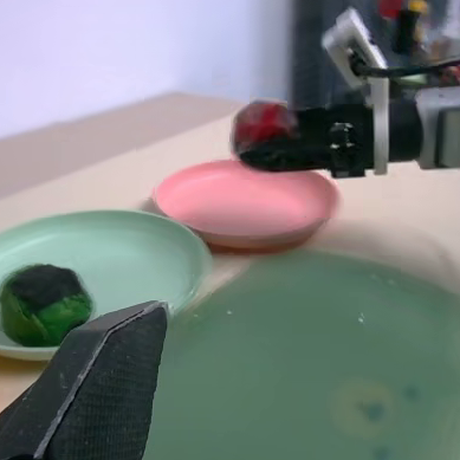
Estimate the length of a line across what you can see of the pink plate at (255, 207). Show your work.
Real size ≈ 18.4 cm
Edge pixels: (154, 193), (328, 217)
Size in pixels = sqrt((328 - 154)^2 + (217 - 193)^2) = 176 px
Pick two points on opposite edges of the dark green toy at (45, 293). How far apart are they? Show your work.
Real size ≈ 5.3 cm
Edge pixels: (45, 265), (45, 345)
Size in pixels = 345 - 265 = 80 px
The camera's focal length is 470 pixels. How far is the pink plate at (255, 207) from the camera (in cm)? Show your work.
Depth = focal length * real size / size in pixels = 470 * 18.4 / 176 = 49.1 cm
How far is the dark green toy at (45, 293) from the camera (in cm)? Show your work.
Depth = focal length * real size / size in pixels = 470 * 5.3 / 80 = 31.1 cm
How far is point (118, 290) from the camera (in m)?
0.365
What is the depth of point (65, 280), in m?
0.301
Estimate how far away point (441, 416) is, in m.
0.276
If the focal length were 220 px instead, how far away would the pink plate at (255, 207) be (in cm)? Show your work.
Depth = focal length * real size / size in pixels = 220 * 18.4 / 176 = 23.0 cm
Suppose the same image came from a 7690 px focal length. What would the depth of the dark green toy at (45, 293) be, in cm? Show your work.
Depth = focal length * real size / size in pixels = 7690 * 5.3 / 80 = 509.5 cm
